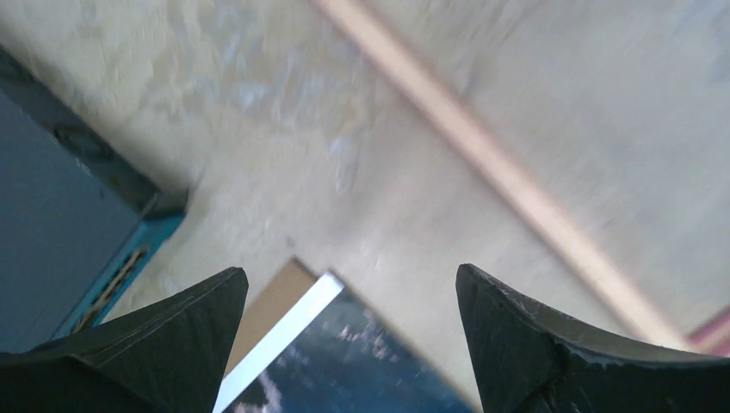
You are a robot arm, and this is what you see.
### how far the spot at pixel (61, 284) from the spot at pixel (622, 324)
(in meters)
Approximately 0.378 metres.

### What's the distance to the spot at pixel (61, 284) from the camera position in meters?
I'd say 0.245 metres.

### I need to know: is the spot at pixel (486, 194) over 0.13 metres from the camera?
yep

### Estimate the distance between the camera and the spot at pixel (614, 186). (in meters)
Depth: 0.236 metres.

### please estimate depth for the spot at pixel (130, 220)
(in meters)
Around 0.233 metres.

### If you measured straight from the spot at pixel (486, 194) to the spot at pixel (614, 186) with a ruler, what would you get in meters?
0.080 metres or so.

